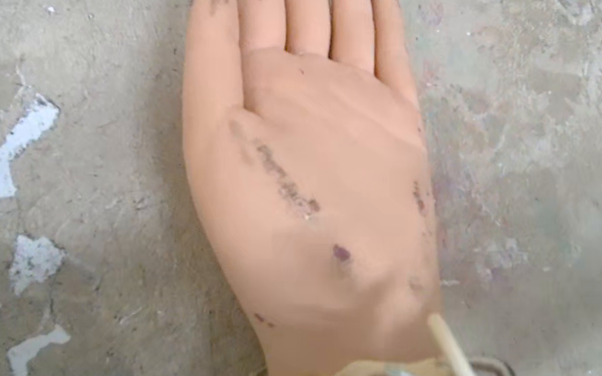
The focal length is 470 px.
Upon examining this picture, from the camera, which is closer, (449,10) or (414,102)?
(414,102)

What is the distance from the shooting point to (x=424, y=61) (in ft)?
0.69

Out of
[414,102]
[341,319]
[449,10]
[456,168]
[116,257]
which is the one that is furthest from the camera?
[449,10]

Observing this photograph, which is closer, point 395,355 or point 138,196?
point 395,355

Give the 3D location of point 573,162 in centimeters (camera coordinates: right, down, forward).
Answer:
(13.3, -1.2, 23.3)

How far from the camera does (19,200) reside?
0.449ft

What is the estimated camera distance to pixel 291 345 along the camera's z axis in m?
0.12

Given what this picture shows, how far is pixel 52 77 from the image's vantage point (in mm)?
148

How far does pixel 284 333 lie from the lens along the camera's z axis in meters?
0.12

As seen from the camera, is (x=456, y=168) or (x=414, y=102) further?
(x=456, y=168)

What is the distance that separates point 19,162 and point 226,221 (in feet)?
0.23

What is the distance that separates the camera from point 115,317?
140 millimetres

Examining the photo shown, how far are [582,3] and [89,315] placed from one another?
290 mm

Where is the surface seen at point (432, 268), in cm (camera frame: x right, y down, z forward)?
(3.7, 2.1, 13.6)

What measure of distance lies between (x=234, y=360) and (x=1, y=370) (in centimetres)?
6.5

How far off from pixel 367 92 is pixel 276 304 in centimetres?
7.5

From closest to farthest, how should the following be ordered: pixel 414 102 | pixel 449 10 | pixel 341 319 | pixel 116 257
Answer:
pixel 341 319 < pixel 116 257 < pixel 414 102 < pixel 449 10

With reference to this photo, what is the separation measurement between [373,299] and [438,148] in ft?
0.33

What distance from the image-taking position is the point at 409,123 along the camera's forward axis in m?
0.16

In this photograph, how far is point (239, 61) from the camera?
0.14 metres

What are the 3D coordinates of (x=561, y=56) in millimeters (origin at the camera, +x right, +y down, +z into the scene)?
(137, -65, 250)

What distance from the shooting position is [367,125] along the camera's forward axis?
150mm

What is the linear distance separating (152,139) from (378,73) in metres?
0.08
